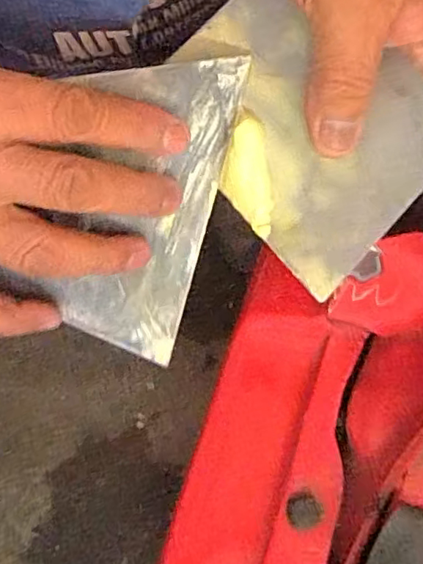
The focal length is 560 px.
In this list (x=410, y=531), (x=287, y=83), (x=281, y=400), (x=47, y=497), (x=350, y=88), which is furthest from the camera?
(x=47, y=497)

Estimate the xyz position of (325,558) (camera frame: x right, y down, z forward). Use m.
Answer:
(0.062, 0.148, 0.317)

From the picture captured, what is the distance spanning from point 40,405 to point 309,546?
93.4 centimetres

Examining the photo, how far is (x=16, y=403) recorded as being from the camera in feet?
3.819

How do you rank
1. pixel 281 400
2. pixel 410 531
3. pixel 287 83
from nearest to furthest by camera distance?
pixel 287 83 < pixel 410 531 < pixel 281 400

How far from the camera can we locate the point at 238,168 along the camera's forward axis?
23.2 centimetres

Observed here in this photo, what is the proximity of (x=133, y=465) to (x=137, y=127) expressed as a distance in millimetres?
1033

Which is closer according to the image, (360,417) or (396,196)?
(396,196)

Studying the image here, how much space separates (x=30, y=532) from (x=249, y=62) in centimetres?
111.2

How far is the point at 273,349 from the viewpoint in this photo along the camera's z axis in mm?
357

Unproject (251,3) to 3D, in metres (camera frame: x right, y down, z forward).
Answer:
(0.016, -0.114, 0.220)

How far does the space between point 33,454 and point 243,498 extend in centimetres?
89.8

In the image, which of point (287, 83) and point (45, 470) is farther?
point (45, 470)

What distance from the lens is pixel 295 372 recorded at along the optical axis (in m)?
0.347

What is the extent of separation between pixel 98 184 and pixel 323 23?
98mm

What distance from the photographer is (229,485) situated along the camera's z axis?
0.351 metres

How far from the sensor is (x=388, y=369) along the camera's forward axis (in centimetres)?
32.3

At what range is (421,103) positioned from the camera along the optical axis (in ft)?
0.665

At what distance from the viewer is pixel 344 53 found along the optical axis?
18.9 cm

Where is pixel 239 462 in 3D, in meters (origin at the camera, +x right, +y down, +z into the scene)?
(0.017, 0.109, 0.352)

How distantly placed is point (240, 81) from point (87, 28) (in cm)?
7.5

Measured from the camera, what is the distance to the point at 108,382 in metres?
1.167

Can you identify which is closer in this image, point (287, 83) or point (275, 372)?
point (287, 83)
